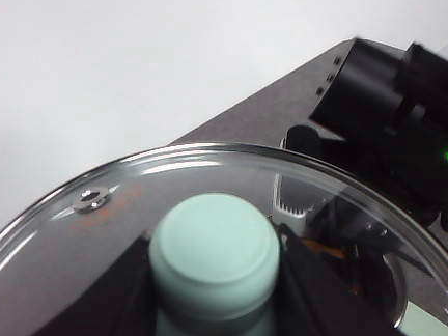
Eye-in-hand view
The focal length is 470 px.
* **the mint-green knob breadth:** 2.8 cm
* **camera depth of the mint-green knob:** 10.2 cm
* **range to the lid located at 52,253:** 15.4 cm
